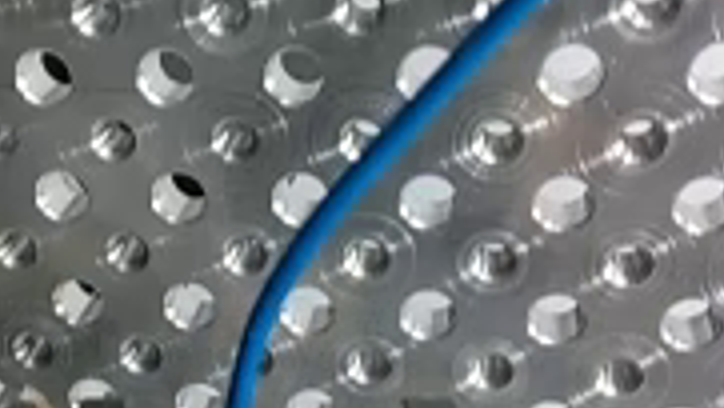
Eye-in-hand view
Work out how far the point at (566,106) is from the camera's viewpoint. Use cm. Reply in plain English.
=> The point at (566,106) sits 18.0 cm from the camera.
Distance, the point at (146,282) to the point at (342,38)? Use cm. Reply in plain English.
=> Measured in 3D, the distance from the point at (146,282) to the point at (342,38) is 5.4 cm.
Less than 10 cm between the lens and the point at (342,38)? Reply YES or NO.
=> NO.
